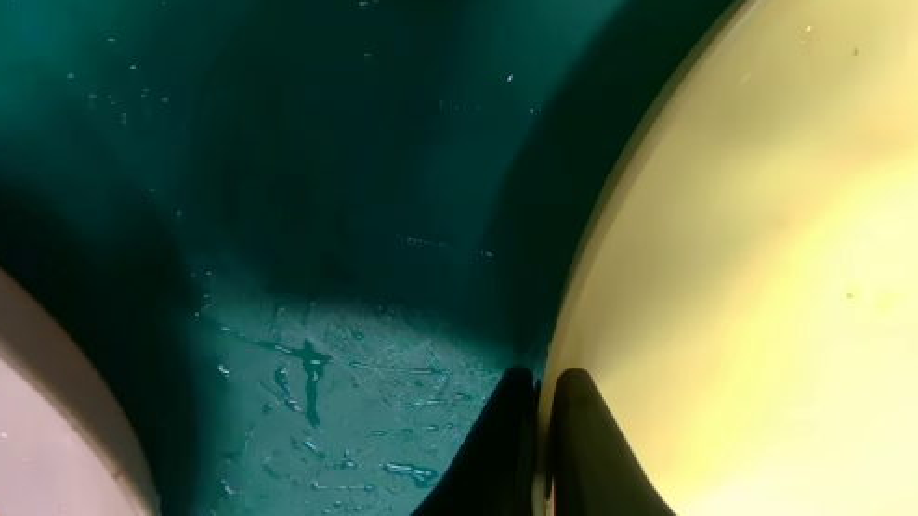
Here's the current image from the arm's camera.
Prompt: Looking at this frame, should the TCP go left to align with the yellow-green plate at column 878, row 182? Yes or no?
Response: No

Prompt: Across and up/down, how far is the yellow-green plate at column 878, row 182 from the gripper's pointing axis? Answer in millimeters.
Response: 56 mm right; 29 mm up

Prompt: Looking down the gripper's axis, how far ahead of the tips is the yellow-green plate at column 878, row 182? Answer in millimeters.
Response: 19 mm

